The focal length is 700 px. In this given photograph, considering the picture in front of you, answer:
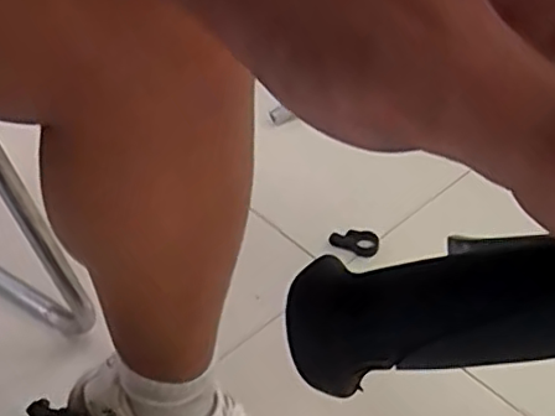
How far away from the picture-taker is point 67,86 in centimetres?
34.0

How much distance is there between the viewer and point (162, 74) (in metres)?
0.308

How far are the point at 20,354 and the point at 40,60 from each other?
0.873m

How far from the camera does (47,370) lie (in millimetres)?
1104

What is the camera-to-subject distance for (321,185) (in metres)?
0.966

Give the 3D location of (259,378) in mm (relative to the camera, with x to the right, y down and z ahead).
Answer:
(-21, 209, 858)

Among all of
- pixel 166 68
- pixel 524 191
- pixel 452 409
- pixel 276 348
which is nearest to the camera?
pixel 524 191

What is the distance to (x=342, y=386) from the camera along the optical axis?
7.32 inches

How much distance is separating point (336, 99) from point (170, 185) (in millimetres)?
253

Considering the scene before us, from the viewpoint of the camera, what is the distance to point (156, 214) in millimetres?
395

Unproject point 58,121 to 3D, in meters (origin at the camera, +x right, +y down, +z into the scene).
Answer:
(-0.108, -0.043, 0.369)

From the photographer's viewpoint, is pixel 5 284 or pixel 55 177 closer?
pixel 55 177

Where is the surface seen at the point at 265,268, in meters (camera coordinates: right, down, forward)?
(-0.014, 0.082, 0.957)

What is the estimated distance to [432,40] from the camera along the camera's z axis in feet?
0.393

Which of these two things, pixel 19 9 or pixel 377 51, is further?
pixel 19 9

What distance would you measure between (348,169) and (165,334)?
1.652ft

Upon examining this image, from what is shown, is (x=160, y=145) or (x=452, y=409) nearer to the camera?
(x=160, y=145)

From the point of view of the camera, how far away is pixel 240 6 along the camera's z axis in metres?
0.157

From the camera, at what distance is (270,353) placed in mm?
886

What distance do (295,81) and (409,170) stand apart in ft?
2.546

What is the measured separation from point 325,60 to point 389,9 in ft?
0.050

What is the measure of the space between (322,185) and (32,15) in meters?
0.668

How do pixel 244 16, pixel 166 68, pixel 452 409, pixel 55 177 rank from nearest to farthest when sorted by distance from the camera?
pixel 244 16 < pixel 166 68 < pixel 55 177 < pixel 452 409
